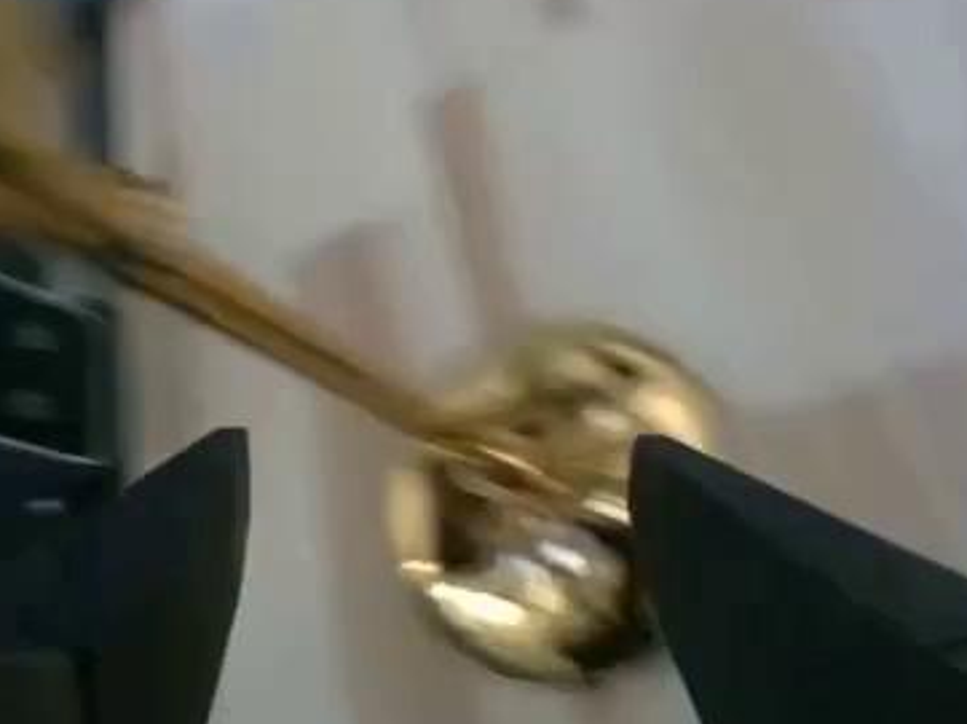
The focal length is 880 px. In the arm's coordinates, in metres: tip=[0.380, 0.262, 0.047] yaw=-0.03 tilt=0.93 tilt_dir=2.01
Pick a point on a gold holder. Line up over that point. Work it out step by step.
Gold holder: pixel (510, 486)
Where the gripper would land: (589, 540)
Offset right in the image ~ -0.014 m
Offset up in the image ~ 0.012 m
Image right, in the arm's axes = (cos(yaw), sin(yaw)) = (cos(-0.03), sin(-0.03)) = (1.000, -0.030)
Image up, in the arm's axes = (-sin(yaw), cos(yaw)) = (0.030, 1.000)
Move = offset right * image right + offset up * image up = -0.014 * (1.000, -0.030) + 0.012 * (0.030, 1.000) = (-0.014, 0.012) m
Goal = tip + move = (0.380, 0.262) + (-0.014, 0.012) = (0.366, 0.274) m
Distance to move = sqrt((-0.014)**2 + 0.012**2) = 0.018 m
Lined up before moving (within 0.02 m)? 0.018 < 0.02, so yes
